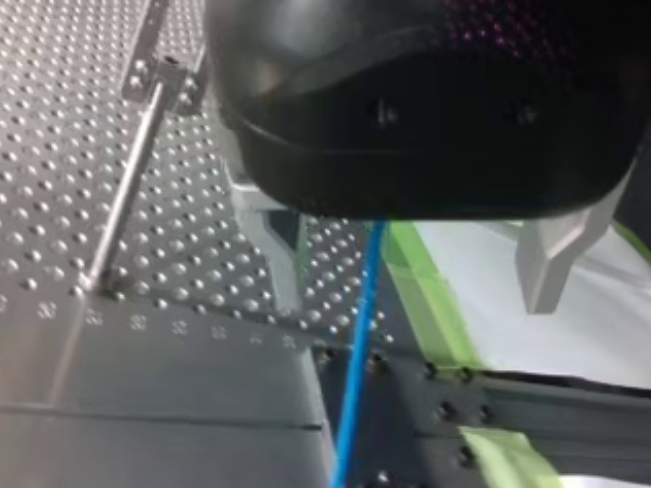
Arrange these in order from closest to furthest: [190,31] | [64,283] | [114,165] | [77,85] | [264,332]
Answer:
[64,283], [264,332], [114,165], [77,85], [190,31]

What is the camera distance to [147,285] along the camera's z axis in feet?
1.090

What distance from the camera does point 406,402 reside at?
1.145 ft

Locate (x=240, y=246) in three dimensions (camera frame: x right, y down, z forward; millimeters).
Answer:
(-53, 1, 392)

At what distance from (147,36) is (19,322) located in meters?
0.135

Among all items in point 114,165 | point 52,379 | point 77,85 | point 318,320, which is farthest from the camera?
point 77,85

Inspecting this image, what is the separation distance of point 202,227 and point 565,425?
27.3cm

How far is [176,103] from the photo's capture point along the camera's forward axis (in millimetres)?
264

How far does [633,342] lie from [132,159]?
0.471 meters

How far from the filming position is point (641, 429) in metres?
0.454

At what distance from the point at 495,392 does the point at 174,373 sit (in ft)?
0.708

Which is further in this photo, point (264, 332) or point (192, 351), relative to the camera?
point (264, 332)

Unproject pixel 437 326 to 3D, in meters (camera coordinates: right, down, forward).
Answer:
(0.076, 0.056, 0.420)

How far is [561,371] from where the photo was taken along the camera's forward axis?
0.448 meters

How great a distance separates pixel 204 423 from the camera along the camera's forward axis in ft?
0.925

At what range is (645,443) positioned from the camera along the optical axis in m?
0.441

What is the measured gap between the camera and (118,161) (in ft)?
1.336

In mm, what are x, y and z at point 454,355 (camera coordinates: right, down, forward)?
(84, 73, 403)

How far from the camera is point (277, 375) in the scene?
322 millimetres

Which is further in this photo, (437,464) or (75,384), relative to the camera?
(437,464)

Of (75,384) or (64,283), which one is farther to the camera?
(64,283)

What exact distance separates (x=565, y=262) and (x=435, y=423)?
0.707 feet

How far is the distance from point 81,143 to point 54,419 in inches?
8.08
